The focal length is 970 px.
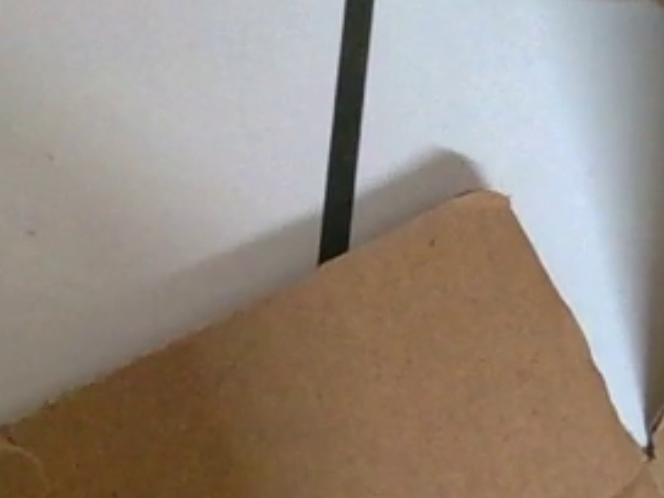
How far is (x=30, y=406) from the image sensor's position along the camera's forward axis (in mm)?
79

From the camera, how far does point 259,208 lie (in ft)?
0.314

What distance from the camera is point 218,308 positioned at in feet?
0.302

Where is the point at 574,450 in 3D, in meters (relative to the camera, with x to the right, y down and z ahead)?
(0.030, 0.025, 0.121)

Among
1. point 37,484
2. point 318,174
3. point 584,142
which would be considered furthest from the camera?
point 584,142

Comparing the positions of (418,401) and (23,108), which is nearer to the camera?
(23,108)

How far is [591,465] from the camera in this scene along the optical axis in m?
0.123

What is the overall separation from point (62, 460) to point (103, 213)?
0.071 ft

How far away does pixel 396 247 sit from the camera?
0.105 metres

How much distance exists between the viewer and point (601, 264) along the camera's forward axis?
131mm

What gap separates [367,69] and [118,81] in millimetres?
30

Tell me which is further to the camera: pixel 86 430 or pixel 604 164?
pixel 604 164

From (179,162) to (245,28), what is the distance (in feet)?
0.051

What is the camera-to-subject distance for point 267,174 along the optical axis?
0.097 m

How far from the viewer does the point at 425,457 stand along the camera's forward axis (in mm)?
105

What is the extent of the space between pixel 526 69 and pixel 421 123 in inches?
0.80

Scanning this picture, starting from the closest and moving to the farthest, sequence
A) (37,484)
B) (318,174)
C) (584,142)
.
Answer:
(37,484) < (318,174) < (584,142)

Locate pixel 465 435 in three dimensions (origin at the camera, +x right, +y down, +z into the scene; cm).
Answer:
(1.5, 2.1, 10.9)

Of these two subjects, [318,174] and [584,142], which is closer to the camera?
[318,174]

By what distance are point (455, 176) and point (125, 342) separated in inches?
1.82

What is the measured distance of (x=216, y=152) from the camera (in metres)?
0.093

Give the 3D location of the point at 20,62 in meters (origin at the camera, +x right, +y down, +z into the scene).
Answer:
(-0.026, -0.016, 0.081)
